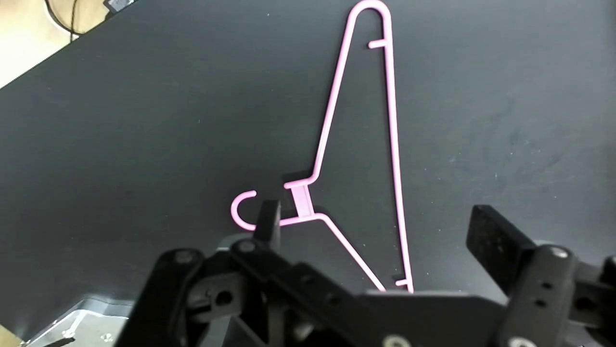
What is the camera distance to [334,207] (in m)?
0.418

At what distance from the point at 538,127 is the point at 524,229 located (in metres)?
0.138

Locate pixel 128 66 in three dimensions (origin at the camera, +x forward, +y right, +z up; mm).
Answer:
(339, -174, 104)

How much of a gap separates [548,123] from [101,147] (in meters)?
0.475

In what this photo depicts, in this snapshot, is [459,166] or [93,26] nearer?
[93,26]

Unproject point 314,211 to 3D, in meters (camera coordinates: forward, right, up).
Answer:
(0.420, 0.005, -0.044)

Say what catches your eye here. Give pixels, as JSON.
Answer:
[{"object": "hanger", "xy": [302, 200]}]

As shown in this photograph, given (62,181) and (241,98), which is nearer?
(241,98)

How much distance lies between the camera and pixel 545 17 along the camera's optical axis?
32.3 cm

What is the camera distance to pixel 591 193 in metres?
0.417

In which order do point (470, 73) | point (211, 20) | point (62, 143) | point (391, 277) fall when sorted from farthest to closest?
1. point (391, 277)
2. point (62, 143)
3. point (470, 73)
4. point (211, 20)

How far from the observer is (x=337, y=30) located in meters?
0.324

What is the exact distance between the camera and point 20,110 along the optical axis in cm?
35.9

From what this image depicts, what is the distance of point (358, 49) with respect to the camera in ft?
1.090

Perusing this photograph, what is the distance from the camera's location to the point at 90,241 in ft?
1.440

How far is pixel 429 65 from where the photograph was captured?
0.341 m

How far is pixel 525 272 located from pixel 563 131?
359 mm

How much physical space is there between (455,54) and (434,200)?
165 millimetres
